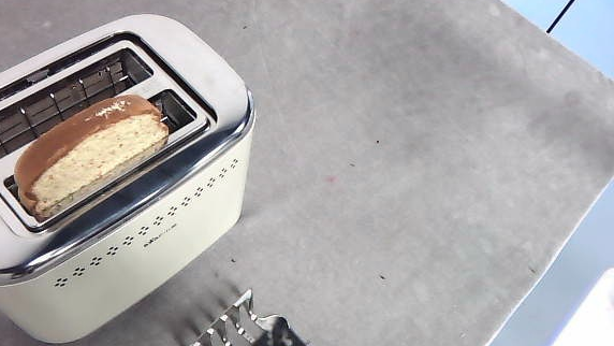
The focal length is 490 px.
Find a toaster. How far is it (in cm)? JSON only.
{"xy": [61, 273], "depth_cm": 33.7}
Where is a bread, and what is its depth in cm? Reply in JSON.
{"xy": [92, 146], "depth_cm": 30.4}
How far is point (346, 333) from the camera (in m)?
0.510
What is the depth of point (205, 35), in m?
0.661
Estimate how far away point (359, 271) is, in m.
0.543
